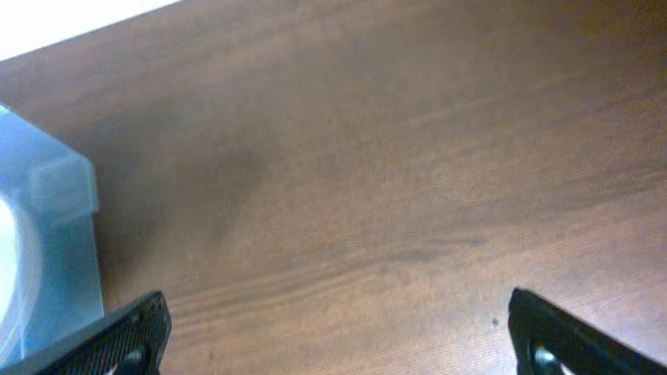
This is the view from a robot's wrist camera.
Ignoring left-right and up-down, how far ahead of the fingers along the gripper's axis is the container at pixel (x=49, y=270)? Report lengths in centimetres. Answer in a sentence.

Ignoring sideways offset, the container at pixel (x=49, y=270) is ahead of the fingertips along the gripper's pointing direction by 17.5 centimetres.

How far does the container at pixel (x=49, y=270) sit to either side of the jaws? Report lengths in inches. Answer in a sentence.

Relative to the jaws, the side-to-side position of the container at pixel (x=49, y=270) is 10.2 inches to the left.

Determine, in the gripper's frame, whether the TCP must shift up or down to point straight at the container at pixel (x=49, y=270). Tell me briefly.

Go down.

